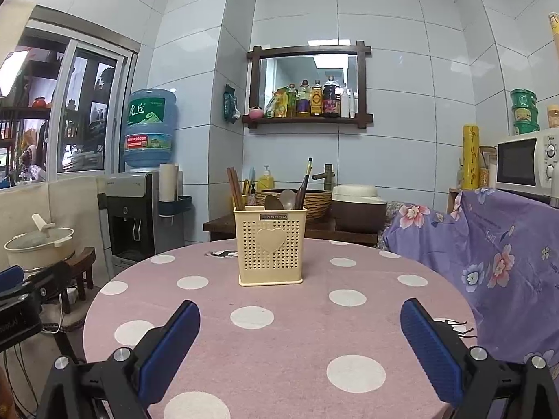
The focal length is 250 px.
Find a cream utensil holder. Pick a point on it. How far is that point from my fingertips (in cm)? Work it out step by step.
Where the fingertips would meet: at (302, 299), depth ≈ 12.9 cm
Cream utensil holder: at (271, 246), depth ≈ 49.0 cm
Ahead = object depth − fingertip depth = 49.0 − 12.9 = 36.1 cm
Right of the fingertips ≈ -5.8 cm
Down from the fingertips ≈ -0.5 cm
Distance = √(ahead² + right² + down²) = √(36.1² + (-5.8)² + (-0.5)²) = 36.6 cm
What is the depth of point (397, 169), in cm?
135.7
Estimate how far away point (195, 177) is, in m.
1.16
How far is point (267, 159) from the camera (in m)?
1.49
